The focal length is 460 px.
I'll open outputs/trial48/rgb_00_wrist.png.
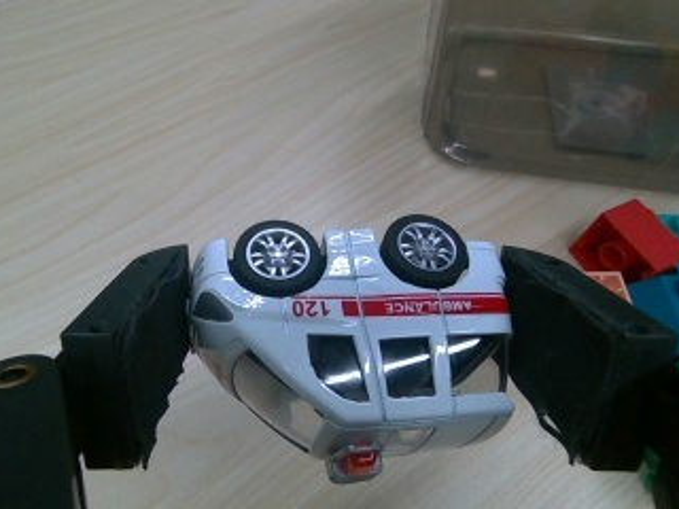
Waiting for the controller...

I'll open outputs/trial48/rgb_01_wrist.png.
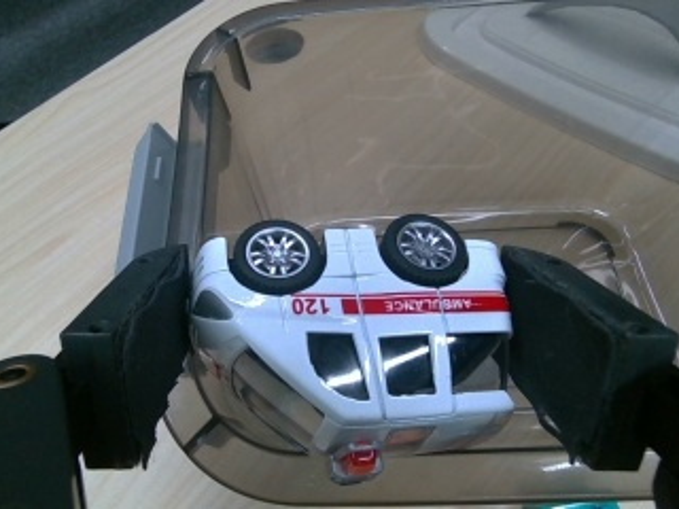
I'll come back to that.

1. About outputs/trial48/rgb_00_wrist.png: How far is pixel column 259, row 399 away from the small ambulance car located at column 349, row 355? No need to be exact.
About 2cm.
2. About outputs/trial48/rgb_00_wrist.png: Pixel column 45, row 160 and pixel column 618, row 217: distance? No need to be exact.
About 29cm.
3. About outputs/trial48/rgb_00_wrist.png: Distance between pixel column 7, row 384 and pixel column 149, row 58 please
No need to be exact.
About 29cm.
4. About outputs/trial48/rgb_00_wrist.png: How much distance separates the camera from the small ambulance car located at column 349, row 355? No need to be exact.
About 8cm.
